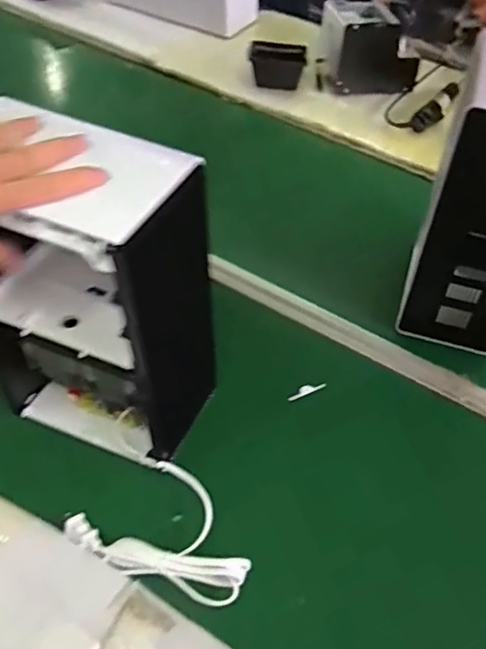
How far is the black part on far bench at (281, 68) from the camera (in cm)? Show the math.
Edges: (249, 59), (306, 59)
Real size ≈ 12.2 cm
Size in pixels = 306 - 249 = 57 px
Focal length ≈ 590 px
Depth = focal length * real size / size in pixels = 590 * 12.2 / 57 = 126.3 cm
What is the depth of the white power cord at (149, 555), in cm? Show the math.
Edges: (79, 512), (227, 606)
Real size ≈ 18.3 cm
Size in pixels = sqrt((227 - 79)^2 + (606 - 512)^2) = 175 px
Depth = focal length * real size / size in pixels = 590 * 18.3 / 175 = 61.7 cm
